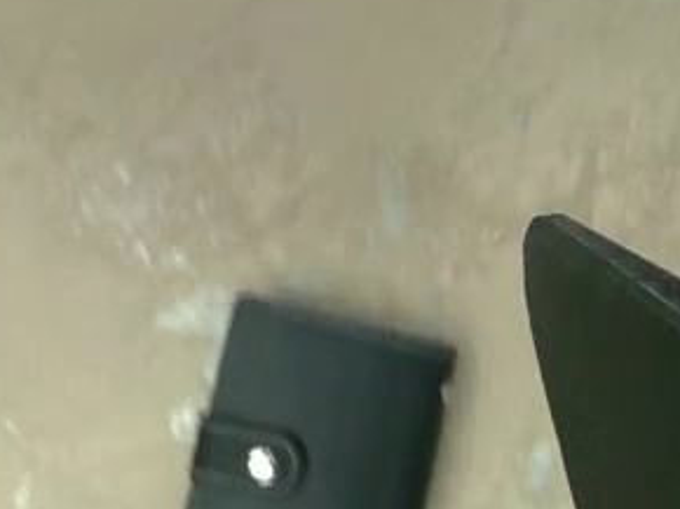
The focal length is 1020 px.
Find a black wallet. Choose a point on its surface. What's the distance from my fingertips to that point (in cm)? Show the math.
Where the fingertips would meet: pixel (221, 236), depth ≈ 15.0 cm
Black wallet: pixel (320, 430), depth ≈ 33.7 cm
Ahead = object depth - fingertip depth = 33.7 - 15.0 = 18.7 cm
Right of the fingertips ≈ 3.1 cm
Down from the fingertips ≈ 8.3 cm
Distance = √(ahead² + right² + down²) = √(18.7² + 3.1² + 8.3²) = 20.7 cm
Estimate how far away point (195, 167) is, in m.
0.385
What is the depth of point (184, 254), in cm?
38.0
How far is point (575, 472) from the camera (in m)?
0.128
